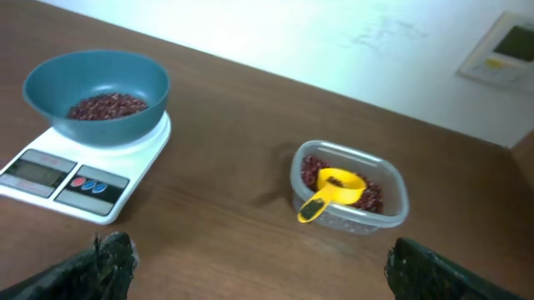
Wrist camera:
fingertip line-up move for the bowl at (80, 75): Left: 10.9 inches / up: 0.2 inches
lateral move to align with the yellow scoop at (347, 190): Right: 4.2 inches
end effector to the bowl at (80, 75) axial: 13.3 inches
